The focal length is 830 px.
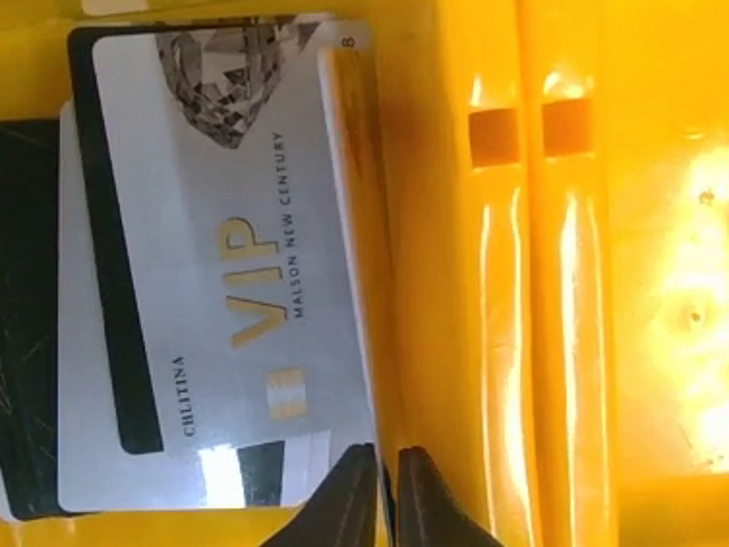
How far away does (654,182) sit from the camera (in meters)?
0.189

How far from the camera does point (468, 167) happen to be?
0.112 metres

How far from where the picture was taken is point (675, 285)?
7.68 inches

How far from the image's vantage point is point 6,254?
0.171 metres

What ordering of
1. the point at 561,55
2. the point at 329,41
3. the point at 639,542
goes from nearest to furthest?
1. the point at 561,55
2. the point at 329,41
3. the point at 639,542

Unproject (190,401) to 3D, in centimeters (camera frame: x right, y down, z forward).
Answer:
(-3.7, 2.7, 17.6)

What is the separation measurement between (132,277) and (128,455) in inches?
1.54

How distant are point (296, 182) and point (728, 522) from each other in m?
0.144

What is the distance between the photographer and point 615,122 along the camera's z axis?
185mm

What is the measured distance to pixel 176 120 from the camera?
16.4 cm

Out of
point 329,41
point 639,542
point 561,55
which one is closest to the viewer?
point 561,55

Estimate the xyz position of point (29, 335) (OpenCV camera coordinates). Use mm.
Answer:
(-69, 13, 174)

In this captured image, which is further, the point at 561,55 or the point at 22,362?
the point at 22,362

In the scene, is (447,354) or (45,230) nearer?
(447,354)

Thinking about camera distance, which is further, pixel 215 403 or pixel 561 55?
pixel 215 403

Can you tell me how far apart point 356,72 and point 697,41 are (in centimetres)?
7.6

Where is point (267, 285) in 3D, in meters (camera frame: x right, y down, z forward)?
(-0.020, 0.003, 0.171)

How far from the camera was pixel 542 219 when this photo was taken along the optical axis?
0.115m

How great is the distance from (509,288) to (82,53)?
0.314ft

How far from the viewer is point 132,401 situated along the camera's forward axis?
175 mm

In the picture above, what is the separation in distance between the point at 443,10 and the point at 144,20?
76 mm

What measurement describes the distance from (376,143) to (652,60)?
6.4 cm

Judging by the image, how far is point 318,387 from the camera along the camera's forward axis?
17.7 centimetres
